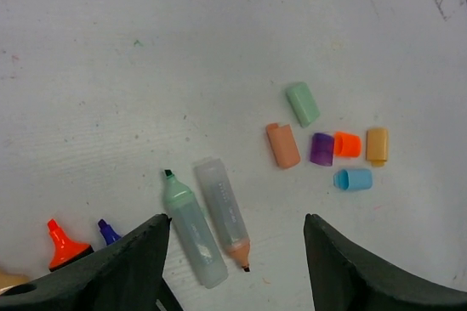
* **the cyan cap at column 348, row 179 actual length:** 45 millimetres.
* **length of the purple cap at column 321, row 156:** 34 millimetres.
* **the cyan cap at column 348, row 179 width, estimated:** 24 millimetres.
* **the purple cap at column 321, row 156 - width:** 23 millimetres.
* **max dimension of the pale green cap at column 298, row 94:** 41 millimetres.
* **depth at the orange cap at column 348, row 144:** 366 millimetres.
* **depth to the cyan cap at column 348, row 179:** 357 millimetres.
